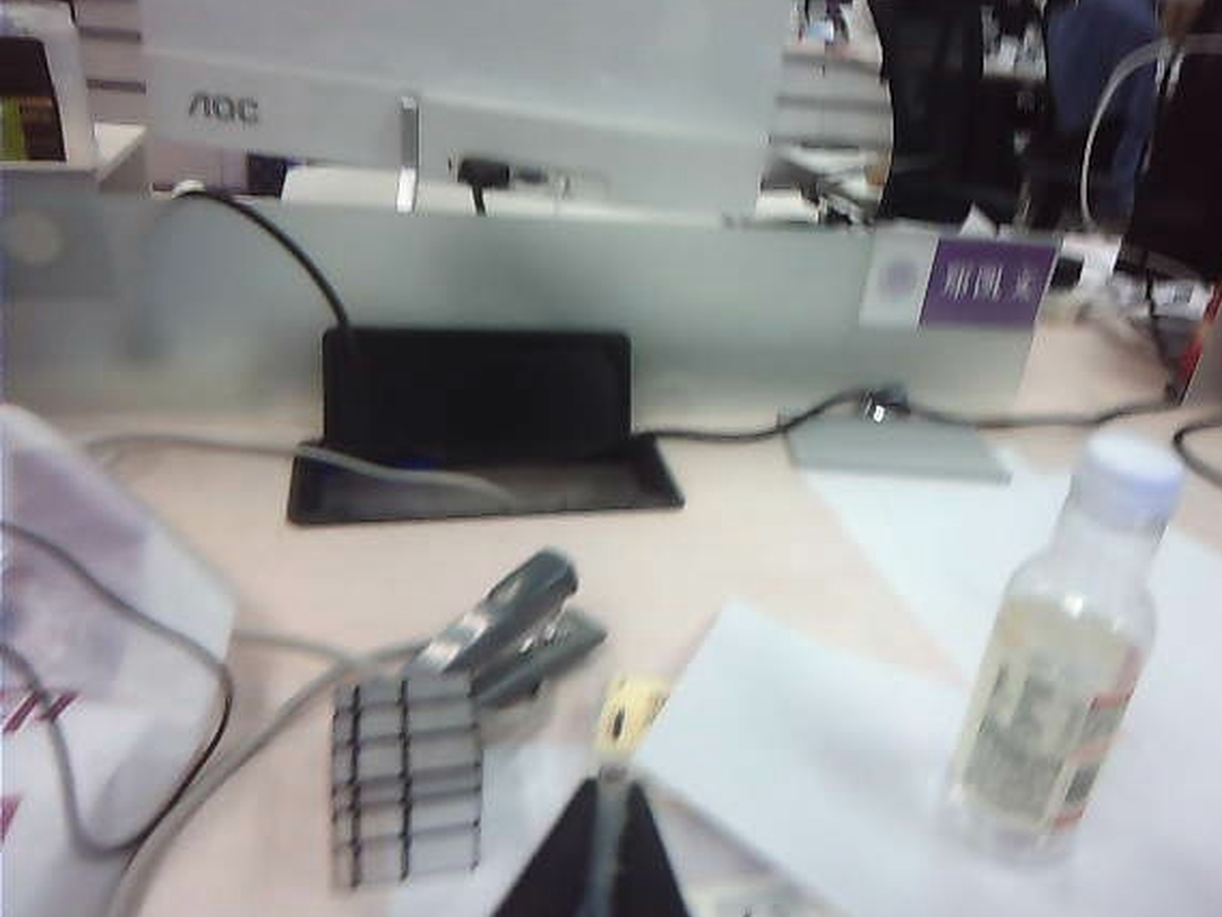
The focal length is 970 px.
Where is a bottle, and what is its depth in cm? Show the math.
Location: (1070, 641)
Edge pixels: (999, 854), (1137, 438)
Apparent size = sqrt((1137 - 999)**2 + (854 - 438)**2) = 438 px
True size ~ 20.4 cm
Depth = focal length * true size / apparent size = 970 * 20.4 / 438 = 45.2 cm
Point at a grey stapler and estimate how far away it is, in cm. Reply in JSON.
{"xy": [518, 636], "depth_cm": 49.5}
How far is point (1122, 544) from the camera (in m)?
0.396
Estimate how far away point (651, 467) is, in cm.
74.6
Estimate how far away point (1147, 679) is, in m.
0.597
